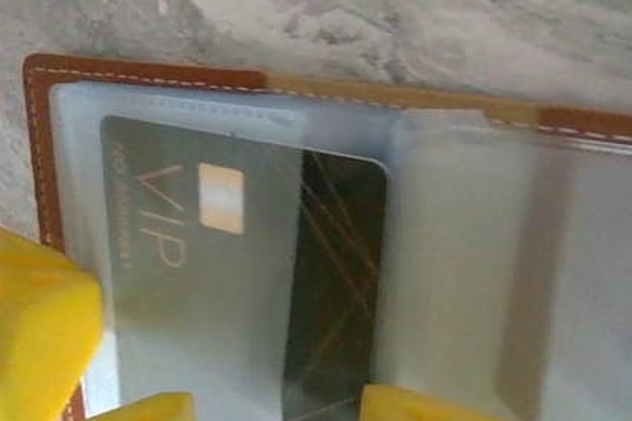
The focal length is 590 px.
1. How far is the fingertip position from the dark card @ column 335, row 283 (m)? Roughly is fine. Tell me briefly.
Estimated at 0.02 m.
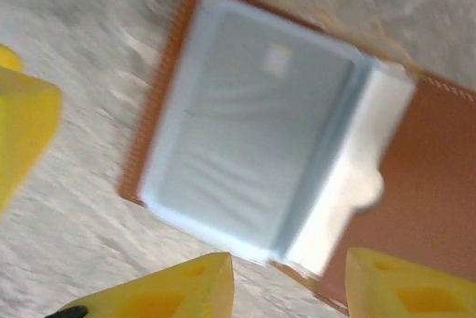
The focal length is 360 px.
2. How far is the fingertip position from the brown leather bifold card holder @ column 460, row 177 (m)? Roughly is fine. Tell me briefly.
Estimated at 0.08 m.
